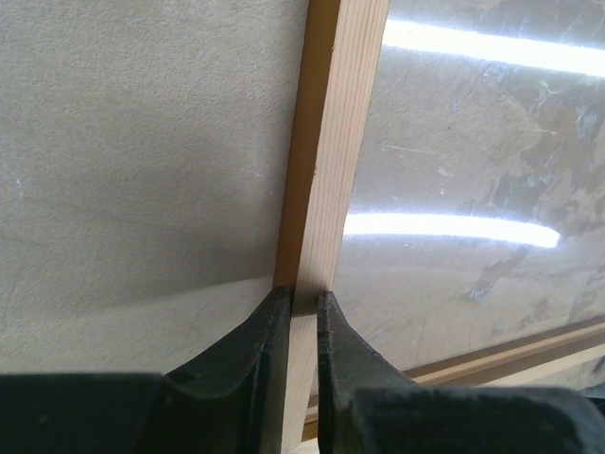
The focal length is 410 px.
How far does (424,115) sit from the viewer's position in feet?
0.497

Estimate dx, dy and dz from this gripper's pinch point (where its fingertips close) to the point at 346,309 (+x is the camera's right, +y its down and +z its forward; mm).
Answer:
(20, 12, 37)

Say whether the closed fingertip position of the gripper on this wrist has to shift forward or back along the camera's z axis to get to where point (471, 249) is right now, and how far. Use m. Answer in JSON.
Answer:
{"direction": "forward", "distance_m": 0.052}

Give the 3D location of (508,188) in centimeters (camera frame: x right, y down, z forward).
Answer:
(9.9, -1.8, 19.0)

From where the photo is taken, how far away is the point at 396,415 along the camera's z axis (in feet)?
0.102

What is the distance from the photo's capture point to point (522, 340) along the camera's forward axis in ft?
0.885

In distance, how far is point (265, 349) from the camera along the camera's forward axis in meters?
0.089

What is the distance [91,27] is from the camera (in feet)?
0.336

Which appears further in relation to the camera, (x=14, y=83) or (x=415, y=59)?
(x=415, y=59)

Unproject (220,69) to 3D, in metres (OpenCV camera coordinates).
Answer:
(-0.023, -0.045, 0.118)

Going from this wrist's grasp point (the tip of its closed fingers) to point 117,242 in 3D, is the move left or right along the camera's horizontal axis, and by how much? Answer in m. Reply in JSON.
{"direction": "left", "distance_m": 0.059}

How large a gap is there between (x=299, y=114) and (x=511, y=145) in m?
0.106

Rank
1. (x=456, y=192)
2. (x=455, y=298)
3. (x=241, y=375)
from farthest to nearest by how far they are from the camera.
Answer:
(x=455, y=298), (x=456, y=192), (x=241, y=375)

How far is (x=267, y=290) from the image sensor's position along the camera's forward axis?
0.163m

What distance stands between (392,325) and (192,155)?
0.134m

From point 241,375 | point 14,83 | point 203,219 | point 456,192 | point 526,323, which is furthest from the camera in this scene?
point 526,323

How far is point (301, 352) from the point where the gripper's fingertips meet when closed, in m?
0.025

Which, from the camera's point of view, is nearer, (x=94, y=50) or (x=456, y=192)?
(x=94, y=50)

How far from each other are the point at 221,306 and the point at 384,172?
0.267 ft

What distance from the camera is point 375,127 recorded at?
0.478ft

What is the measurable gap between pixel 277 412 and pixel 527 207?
0.169 meters

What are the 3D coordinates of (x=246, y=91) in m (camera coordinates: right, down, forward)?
(-0.017, -0.041, 0.123)

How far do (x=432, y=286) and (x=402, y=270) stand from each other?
0.085 feet

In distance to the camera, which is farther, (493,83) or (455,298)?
(455,298)

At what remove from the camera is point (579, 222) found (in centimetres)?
22.9

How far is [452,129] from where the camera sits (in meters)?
0.160

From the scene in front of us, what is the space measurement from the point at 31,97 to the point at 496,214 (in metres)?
0.189
